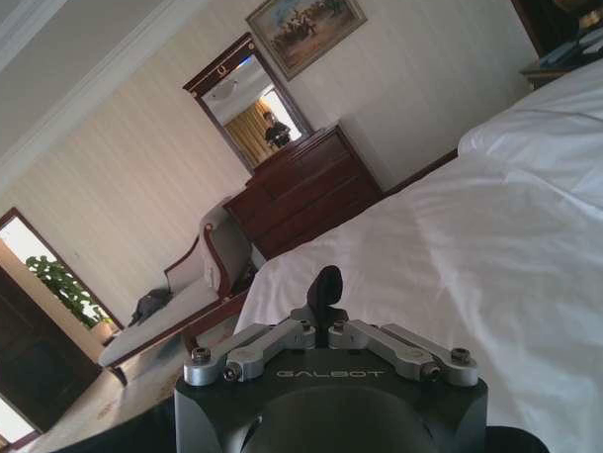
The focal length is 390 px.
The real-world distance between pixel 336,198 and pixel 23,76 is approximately 2.93 meters.
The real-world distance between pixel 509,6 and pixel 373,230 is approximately 2.72 meters.
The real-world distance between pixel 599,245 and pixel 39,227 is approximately 4.78 meters.
